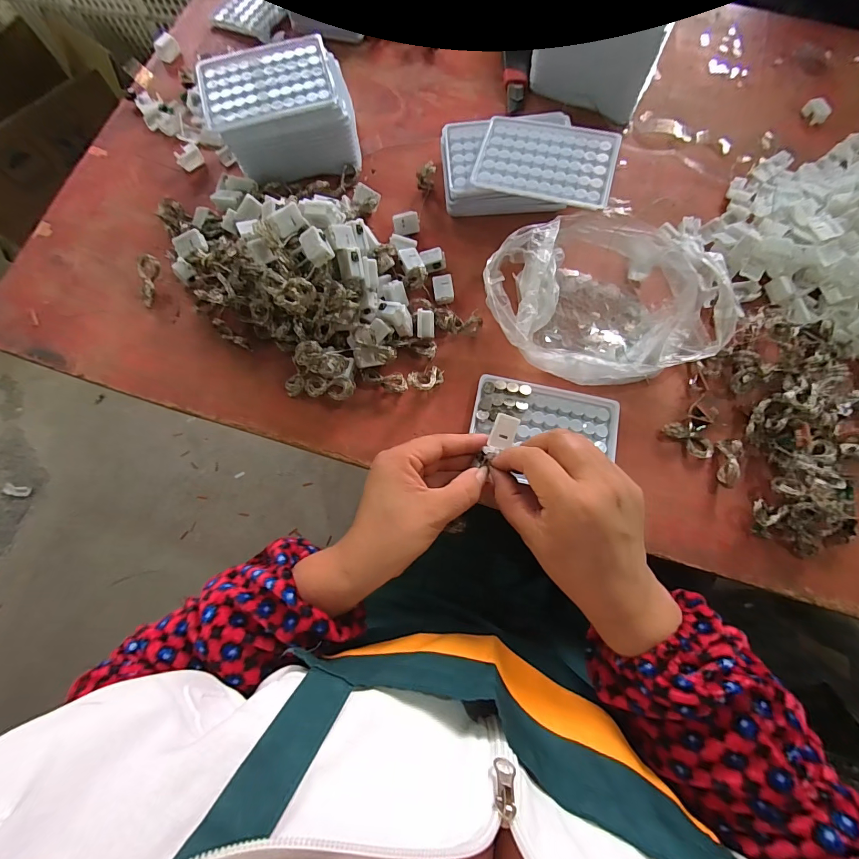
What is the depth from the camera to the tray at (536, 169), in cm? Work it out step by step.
Edge pixels: (478, 153), (613, 176)
True span across the line of sight: about 13.5 cm
Span in pixels = sqrt((613 - 478)^2 + (176 - 153)^2) = 137 px
Focal length: about 390 px
Depth = focal length * true span / span in pixels = 390 * 13.5 / 137 = 38.4 cm
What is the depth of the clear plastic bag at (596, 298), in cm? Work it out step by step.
Edge pixels: (485, 301), (740, 303)
True span across the line of sight: about 24.2 cm
Span in pixels = sqrt((740 - 485)^2 + (303 - 301)^2) = 255 px
Depth = focal length * true span / span in pixels = 390 * 24.2 / 255 = 37.0 cm
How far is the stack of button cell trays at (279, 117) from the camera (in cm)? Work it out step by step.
Edge pixels: (208, 127), (351, 98)
True span across the line of sight: about 15.7 cm
Span in pixels = sqrt((351 - 208)^2 + (127 - 98)^2) = 146 px
Depth = focal length * true span / span in pixels = 390 * 15.7 / 146 = 41.9 cm
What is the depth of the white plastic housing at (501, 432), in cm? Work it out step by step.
Edge pixels: (510, 415), (496, 451)
True span across the line of sight: about 2.9 cm
Span in pixels = sqrt((510 - 496)^2 + (451 - 415)^2) = 39 px
Depth = focal length * true span / span in pixels = 390 * 2.9 / 39 = 29.0 cm
